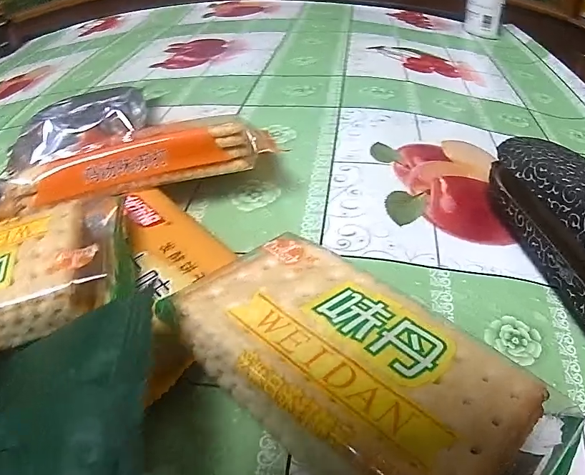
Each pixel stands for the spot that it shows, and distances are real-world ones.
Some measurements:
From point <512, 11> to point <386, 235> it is 1197 millimeters.
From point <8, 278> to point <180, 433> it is 68 millimeters.
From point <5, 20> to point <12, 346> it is 658 millimeters.
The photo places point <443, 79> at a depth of 318 millimeters.
